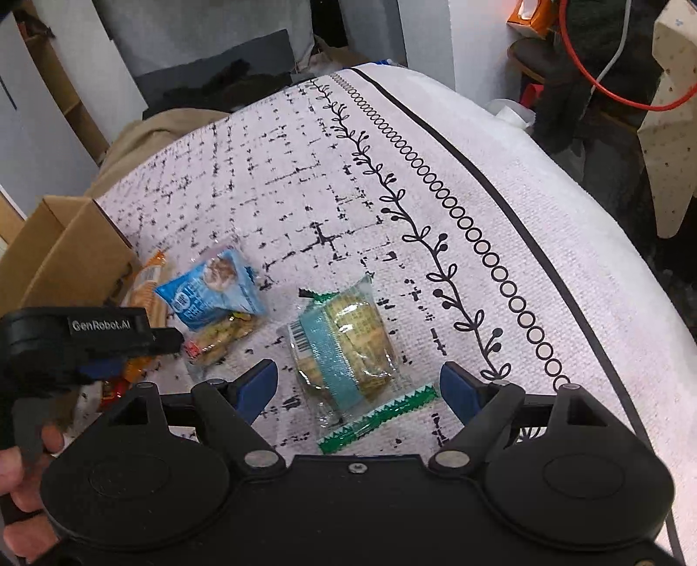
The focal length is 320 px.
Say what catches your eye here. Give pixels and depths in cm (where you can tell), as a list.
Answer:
- blue packet (211, 292): 16.6 cm
- green-and-teal biscuit pack (344, 344): 15.4 cm
- red cable (607, 92)

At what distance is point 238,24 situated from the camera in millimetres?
1215

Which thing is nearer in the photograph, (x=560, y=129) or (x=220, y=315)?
(x=220, y=315)

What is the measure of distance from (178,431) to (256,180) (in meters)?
0.226

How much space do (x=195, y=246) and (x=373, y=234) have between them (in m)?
0.152

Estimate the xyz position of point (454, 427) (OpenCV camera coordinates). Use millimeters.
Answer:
(48, 70, 145)

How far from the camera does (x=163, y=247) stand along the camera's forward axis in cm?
27.3

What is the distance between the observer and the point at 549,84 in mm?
421

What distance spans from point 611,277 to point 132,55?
201.3cm

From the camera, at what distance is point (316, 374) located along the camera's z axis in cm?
14.7

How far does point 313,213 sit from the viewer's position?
0.783ft

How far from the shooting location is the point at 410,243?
208mm

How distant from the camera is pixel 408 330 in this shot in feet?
0.578

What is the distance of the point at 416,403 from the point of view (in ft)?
0.498

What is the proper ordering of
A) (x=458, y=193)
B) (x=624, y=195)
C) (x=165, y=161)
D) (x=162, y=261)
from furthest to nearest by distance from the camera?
(x=624, y=195) → (x=165, y=161) → (x=162, y=261) → (x=458, y=193)

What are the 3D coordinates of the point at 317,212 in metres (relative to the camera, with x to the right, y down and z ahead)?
(-0.030, -0.056, 0.239)

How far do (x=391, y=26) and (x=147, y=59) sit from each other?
128.2 cm

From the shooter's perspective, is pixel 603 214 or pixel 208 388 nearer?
pixel 208 388
